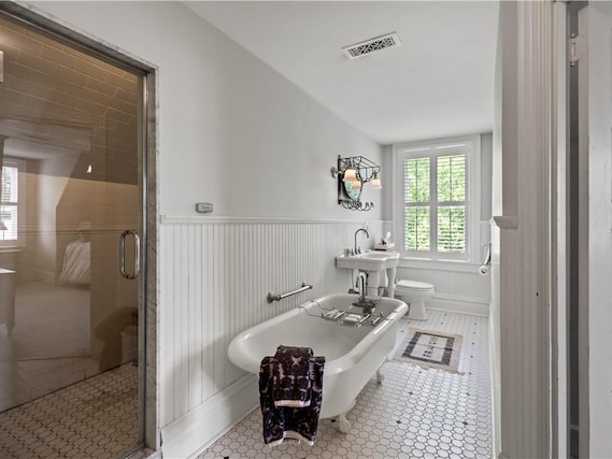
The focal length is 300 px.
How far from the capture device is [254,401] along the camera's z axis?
2086 mm

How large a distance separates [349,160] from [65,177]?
2.62 metres

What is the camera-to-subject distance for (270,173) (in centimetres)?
232

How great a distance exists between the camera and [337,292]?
325cm

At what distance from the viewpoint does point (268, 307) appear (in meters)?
2.28

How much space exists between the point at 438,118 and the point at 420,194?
4.19 ft

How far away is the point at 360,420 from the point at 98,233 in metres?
2.03

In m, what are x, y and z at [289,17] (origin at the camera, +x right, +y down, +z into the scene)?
(-0.09, -1.23, 1.73)

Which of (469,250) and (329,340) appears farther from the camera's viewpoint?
(469,250)

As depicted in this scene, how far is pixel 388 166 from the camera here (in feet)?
15.1

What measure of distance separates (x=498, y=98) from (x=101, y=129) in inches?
91.9

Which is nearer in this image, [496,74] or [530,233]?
[530,233]

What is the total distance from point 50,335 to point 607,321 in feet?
9.02

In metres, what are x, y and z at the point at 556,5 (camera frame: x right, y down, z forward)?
(0.75, -0.67, 0.88)

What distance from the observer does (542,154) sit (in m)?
0.90

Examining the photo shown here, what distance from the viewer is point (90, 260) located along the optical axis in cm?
193

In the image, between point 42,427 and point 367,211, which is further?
point 367,211

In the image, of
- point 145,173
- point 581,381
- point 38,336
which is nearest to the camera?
point 581,381

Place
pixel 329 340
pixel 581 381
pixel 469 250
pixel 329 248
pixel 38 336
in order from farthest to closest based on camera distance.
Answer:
pixel 469 250, pixel 329 248, pixel 329 340, pixel 38 336, pixel 581 381

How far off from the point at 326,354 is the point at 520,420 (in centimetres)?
158

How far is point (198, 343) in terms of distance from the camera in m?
1.74

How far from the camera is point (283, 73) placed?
241 centimetres

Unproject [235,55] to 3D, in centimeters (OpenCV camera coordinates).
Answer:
(-47, -116, 200)
